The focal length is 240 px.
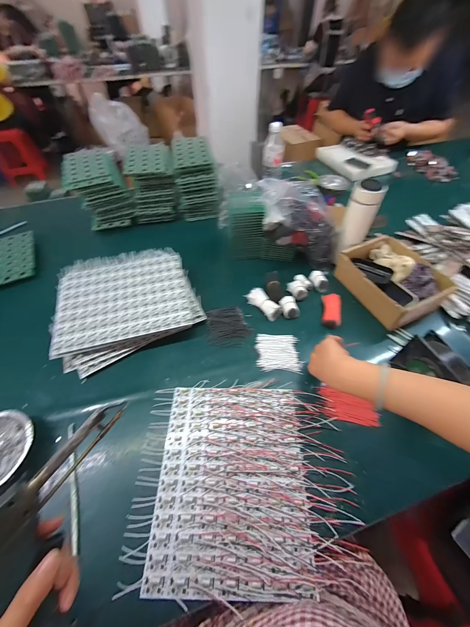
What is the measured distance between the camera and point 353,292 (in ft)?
2.12

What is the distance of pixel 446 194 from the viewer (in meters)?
1.02

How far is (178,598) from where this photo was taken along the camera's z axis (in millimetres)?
326

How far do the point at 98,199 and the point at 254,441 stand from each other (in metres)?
0.79

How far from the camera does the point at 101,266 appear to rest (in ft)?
2.12

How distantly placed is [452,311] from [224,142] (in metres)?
1.68

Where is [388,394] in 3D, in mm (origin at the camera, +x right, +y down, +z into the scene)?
(215, 113, 334)

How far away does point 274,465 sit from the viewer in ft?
1.37

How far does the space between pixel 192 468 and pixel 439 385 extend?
394 millimetres

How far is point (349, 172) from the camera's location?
102.9 centimetres

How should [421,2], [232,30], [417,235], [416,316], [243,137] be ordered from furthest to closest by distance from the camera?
[243,137]
[232,30]
[421,2]
[417,235]
[416,316]

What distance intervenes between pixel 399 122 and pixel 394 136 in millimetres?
50

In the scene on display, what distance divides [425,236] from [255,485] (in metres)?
0.82

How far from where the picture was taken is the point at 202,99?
154.2 cm

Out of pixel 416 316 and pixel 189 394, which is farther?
pixel 416 316

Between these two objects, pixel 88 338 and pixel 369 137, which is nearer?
pixel 88 338

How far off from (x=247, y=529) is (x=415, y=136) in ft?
5.20

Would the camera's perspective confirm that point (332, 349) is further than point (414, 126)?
No

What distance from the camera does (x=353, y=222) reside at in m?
0.61

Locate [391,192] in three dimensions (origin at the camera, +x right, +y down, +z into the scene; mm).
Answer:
(667, -513, 1018)

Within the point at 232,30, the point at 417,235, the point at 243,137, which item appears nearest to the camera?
the point at 417,235

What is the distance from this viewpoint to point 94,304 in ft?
1.85

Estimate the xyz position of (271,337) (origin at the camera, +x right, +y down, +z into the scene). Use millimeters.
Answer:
(89, 58, 579)
